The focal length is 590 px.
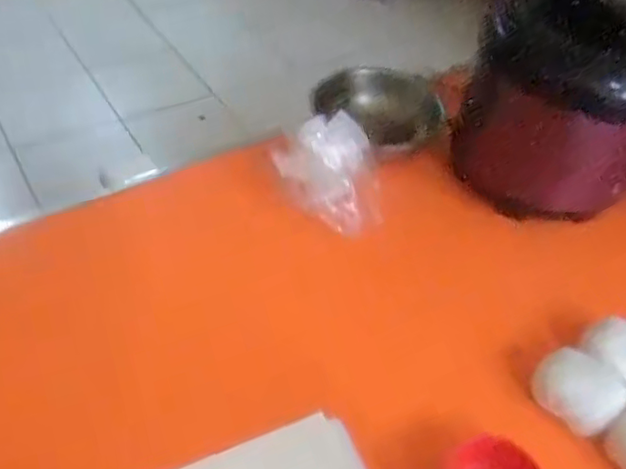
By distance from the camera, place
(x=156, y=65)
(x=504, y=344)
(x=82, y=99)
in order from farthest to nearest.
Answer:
(x=156, y=65) → (x=82, y=99) → (x=504, y=344)

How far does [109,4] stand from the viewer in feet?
8.43

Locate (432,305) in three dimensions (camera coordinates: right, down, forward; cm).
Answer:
(14.5, 8.6, 71.9)

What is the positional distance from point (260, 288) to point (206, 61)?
6.389ft

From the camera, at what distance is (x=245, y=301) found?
2.704ft

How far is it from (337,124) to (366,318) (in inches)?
10.33

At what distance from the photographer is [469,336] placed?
2.264 ft

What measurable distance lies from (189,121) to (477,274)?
2.10 metres

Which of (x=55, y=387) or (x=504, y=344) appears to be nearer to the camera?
(x=504, y=344)

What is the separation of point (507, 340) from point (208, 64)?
216.6 centimetres

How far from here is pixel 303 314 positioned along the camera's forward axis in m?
0.80

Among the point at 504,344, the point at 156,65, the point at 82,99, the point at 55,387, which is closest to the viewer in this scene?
the point at 504,344

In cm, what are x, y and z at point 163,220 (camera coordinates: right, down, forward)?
(-20.9, -2.0, 83.0)

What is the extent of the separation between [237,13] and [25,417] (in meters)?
2.10

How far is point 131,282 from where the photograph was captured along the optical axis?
32.48 inches

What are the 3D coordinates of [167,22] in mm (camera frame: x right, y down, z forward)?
(-624, -914, 2559)

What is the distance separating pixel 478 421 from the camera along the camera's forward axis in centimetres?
67.0

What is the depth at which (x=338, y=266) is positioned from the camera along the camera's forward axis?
77.6 centimetres

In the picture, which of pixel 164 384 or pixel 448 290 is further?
pixel 164 384

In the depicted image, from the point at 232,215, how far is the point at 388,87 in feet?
0.98

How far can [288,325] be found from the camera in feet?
2.65

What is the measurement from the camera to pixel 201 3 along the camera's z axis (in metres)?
2.52
